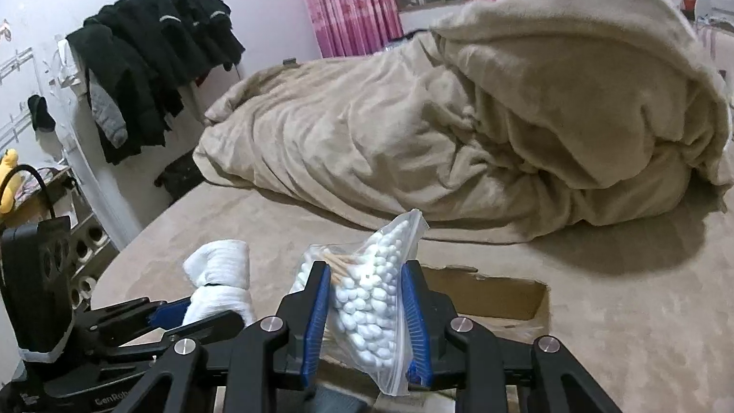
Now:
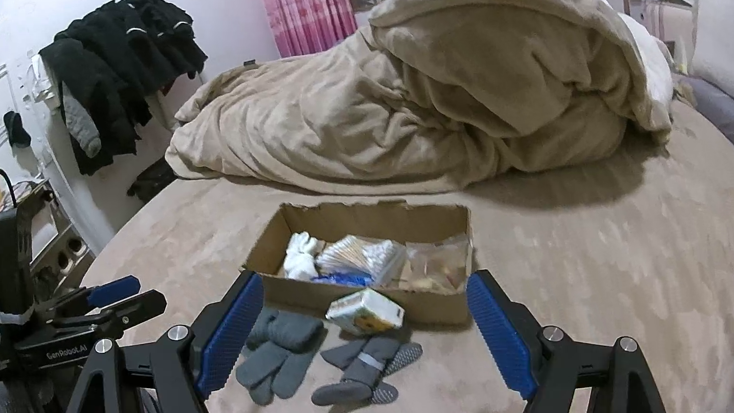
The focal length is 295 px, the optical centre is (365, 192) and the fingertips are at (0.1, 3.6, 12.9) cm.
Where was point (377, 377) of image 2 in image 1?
out of view
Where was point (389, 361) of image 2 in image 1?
out of view
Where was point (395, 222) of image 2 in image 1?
[460, 288]
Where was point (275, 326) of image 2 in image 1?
[313, 406]
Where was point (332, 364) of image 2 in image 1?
out of view
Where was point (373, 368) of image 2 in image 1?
out of view
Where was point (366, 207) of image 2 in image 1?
[428, 270]
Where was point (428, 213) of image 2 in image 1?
[501, 285]
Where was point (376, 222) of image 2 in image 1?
[436, 284]
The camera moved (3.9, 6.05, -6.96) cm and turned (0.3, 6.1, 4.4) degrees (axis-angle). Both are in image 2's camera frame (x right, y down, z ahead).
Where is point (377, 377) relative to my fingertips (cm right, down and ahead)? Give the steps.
Match in image 1: out of view, so can't triangulate
Depth by eye ≈ 23.6 cm
Right of the camera ≈ 1.1 cm
Down from the camera ≈ 17.3 cm
From the fingertips = (right, down, depth) − fingertips = (1.1, 17.3, 23.6) − (0.1, 3.6, 12.9) = (1.0, 13.7, 10.7) cm
Is that point where the fingertips would close? no
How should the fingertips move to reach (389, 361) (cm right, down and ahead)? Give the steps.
Match in image 1: out of view, so can't triangulate
Depth by eye ≈ 24.8 cm
Right of the camera ≈ 2.3 cm
Down from the camera ≈ 16.2 cm
From the fingertips = (right, down, depth) − fingertips = (2.3, 16.2, 24.8) − (0.1, 3.6, 12.9) = (2.2, 12.6, 11.9) cm
Is that point where the fingertips would close? no
